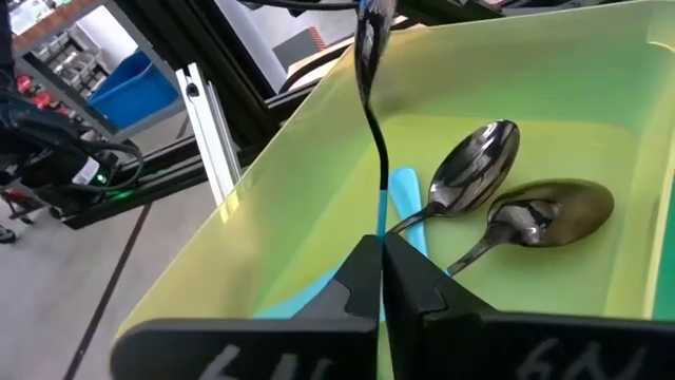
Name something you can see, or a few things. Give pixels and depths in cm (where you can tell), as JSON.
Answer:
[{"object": "spoon", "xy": [366, 76]}, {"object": "yellow bin", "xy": [591, 78], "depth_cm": 18.5}]

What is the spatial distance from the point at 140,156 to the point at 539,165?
41.5 cm

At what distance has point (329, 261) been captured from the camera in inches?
8.60

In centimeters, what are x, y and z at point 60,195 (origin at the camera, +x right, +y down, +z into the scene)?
(-31.1, 0.5, 37.6)

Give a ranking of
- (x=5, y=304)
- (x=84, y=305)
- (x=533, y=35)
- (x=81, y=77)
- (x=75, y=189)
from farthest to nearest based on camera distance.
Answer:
(x=81, y=77)
(x=5, y=304)
(x=84, y=305)
(x=75, y=189)
(x=533, y=35)

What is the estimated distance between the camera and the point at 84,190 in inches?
15.10

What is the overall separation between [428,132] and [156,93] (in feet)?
6.239

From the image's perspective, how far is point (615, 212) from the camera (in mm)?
163

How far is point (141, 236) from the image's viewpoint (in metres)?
1.966

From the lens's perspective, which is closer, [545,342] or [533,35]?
[545,342]

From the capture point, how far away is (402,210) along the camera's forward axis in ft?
0.712

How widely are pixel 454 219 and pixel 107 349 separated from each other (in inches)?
71.80

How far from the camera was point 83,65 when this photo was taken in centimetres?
326.6

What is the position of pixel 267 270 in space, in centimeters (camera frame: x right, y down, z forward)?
(-4.6, 5.0, 21.7)

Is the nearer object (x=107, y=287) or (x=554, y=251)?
(x=554, y=251)

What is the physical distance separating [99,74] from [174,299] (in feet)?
13.491

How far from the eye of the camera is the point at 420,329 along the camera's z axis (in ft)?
0.216

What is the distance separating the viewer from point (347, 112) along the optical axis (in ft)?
0.838
